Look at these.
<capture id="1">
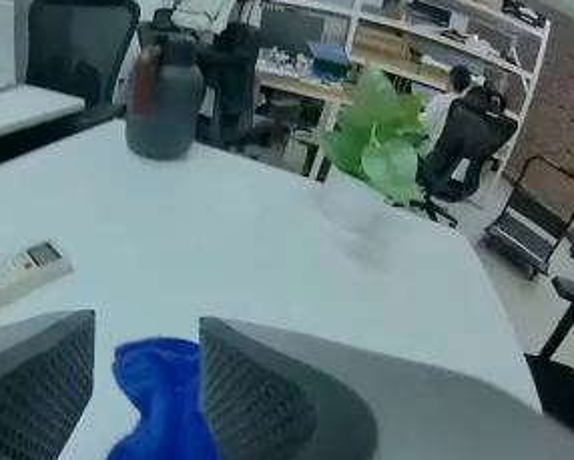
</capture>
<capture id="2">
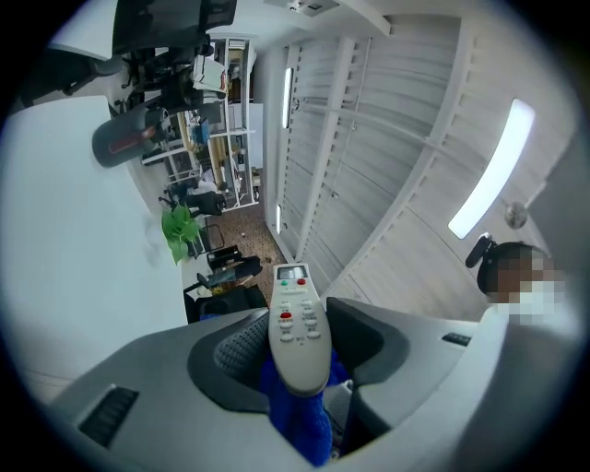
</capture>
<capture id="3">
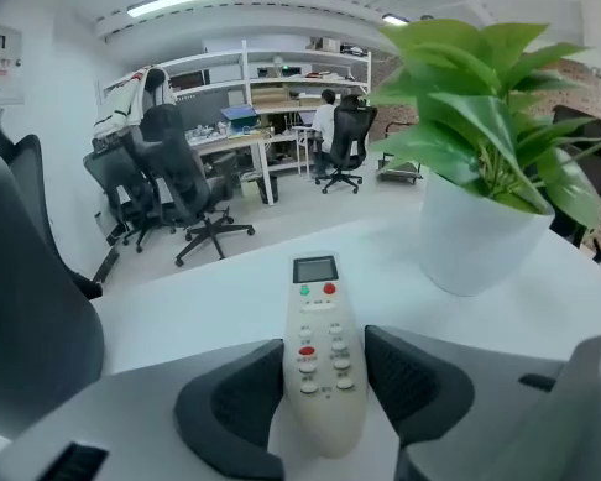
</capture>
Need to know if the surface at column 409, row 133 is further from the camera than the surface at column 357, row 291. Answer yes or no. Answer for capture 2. No.
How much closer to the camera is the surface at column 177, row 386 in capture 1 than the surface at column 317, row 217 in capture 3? 156.5 centimeters.
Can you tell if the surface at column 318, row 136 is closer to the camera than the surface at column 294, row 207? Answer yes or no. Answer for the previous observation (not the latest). Yes.
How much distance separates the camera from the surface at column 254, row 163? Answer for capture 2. ~432.7 centimeters.
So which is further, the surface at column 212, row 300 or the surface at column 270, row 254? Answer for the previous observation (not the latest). The surface at column 270, row 254.
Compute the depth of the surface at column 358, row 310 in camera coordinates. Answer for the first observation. ~37.3 centimeters.
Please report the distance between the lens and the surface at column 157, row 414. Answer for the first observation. ~18.8 centimeters.
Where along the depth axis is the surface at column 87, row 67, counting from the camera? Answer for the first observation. ~84.8 centimeters.
